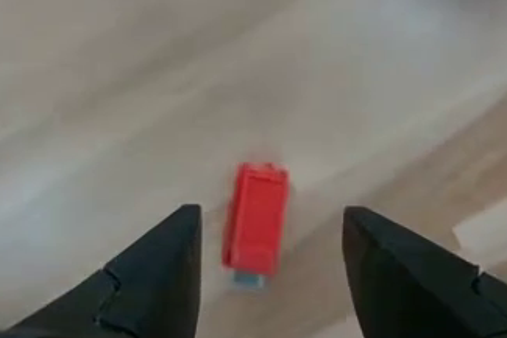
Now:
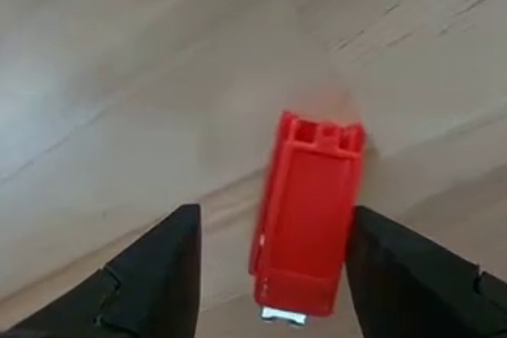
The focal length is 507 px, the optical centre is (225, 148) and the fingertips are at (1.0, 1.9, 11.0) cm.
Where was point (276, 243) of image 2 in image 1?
[244, 232]
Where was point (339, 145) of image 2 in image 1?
[277, 175]
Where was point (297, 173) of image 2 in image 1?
[251, 191]
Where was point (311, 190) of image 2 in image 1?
[261, 199]
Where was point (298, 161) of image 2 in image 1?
[252, 184]
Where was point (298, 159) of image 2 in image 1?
[252, 183]
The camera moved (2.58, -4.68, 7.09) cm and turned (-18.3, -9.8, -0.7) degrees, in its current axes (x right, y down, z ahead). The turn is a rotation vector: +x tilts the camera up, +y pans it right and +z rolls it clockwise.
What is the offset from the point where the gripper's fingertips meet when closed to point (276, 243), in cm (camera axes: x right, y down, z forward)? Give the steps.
Match in image 1: (244, 232)
Lens distortion: small
Without the rotation = (244, 232) rotated by (18.3, 9.8, 0.7) degrees = (333, 69)
Disparity in y = 69 - 243 = -174 px
Pixels from centre = 69 - 148 = -79 px
Depth = (focal length * move down - pixels from centre * move ahead) / disparity = (507 * (-4.68) - (-79) * 7.09) / (-174) = (-2372.76 - (-560.11)) / (-174) = -1812.65 / (-174) = 10.4 cm
Right of the camera = (x - centre x) * depth / focal length = (276 - 225) * 10.4 / 507 = 1.0 cm
Down from the camera = (y - centre y) * depth / focal length = (243 - 148) * 10.4 / 507 = 1.9 cm
From the fingertips = (right, down, depth) - fingertips = (1.0, 1.9, 10.4) - (1.0, 1.9, 11.0) = (0.0, 0.0, -0.6) cm
Between the fingers? yes
